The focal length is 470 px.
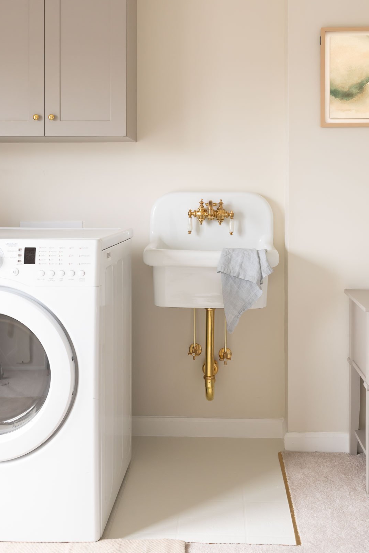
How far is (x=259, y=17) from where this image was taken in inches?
82.4

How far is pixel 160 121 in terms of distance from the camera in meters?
2.16

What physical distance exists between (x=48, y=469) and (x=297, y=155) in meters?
1.52

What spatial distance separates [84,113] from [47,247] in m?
0.74

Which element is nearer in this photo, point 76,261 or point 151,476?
point 76,261

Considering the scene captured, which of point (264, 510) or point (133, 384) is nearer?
point (264, 510)

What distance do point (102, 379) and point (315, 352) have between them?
1.03m

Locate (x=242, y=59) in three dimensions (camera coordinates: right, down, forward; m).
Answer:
(0.26, -0.98, 2.12)

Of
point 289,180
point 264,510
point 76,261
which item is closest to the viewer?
point 76,261

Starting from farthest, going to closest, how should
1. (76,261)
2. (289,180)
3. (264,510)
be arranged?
(289,180) > (264,510) > (76,261)

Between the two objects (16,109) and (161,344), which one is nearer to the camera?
(16,109)

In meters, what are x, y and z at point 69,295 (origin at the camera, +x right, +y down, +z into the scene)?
(-0.34, 0.05, 1.40)

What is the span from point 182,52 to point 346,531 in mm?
2000

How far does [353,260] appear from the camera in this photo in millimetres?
2037

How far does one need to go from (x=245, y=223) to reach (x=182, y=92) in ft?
2.17

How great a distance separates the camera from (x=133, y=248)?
7.32 feet

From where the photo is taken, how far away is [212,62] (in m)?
2.13

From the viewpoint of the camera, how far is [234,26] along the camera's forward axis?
211 centimetres

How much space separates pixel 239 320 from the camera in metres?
2.22

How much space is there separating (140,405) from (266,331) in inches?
27.6

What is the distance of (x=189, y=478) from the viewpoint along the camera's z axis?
1910 mm

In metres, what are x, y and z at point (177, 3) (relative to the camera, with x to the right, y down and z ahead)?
(-0.03, -1.22, 2.11)

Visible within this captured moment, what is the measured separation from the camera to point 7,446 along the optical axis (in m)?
1.42
